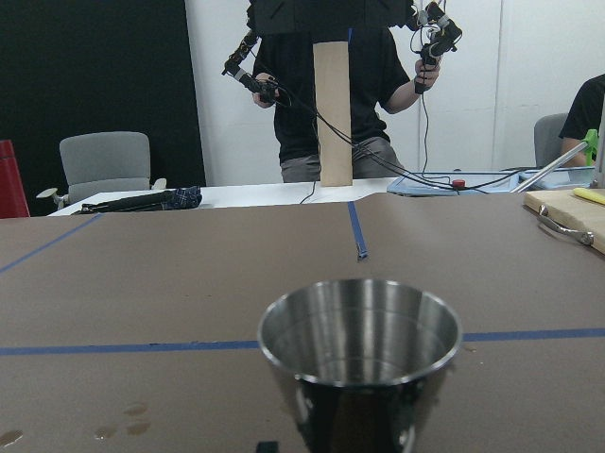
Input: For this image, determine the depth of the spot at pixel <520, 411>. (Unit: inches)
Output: The camera is 9.3 in from the spot at pixel <520, 411>.
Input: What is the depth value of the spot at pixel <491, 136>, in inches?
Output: 98.5 in or so.
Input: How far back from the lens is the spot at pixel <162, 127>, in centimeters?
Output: 238.5 cm, roughly.
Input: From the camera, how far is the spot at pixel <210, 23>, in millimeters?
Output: It's roughly 2346 mm from the lens.
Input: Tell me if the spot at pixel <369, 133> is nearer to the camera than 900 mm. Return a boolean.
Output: False
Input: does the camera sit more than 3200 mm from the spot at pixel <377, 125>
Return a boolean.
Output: False
